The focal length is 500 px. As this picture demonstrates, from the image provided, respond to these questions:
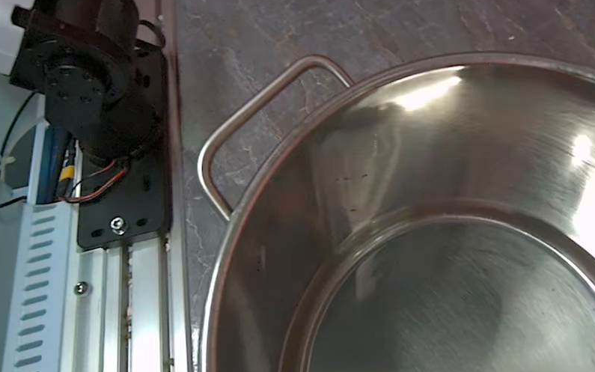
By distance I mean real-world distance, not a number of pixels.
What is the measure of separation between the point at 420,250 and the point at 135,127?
0.838ft

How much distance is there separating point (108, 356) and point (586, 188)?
35.3 cm

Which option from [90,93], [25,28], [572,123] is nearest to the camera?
[572,123]

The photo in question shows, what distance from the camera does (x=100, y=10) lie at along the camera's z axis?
374 mm

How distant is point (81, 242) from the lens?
44.0 centimetres

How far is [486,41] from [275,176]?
339 mm

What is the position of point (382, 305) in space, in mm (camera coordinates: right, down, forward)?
(65, 82, 374)

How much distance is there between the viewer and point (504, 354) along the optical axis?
34.1 cm

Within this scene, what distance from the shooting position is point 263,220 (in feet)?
0.854

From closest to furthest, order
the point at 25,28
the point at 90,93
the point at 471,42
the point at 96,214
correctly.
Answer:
the point at 25,28 → the point at 90,93 → the point at 96,214 → the point at 471,42

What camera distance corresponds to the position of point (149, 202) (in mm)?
446

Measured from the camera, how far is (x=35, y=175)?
0.484m

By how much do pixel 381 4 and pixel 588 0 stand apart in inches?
8.90

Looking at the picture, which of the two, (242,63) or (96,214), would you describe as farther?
(242,63)

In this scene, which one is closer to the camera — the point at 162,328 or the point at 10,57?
the point at 10,57

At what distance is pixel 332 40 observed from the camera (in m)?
0.519

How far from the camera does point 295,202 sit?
11.34 inches

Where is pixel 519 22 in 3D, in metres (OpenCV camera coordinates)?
(0.234, -0.161, 0.492)

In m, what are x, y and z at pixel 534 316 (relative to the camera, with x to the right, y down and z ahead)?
(0.175, 0.090, 0.349)

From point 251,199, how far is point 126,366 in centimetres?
21.7

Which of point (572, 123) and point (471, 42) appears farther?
point (471, 42)

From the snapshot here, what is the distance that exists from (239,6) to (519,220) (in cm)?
36.6

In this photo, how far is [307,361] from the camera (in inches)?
14.33
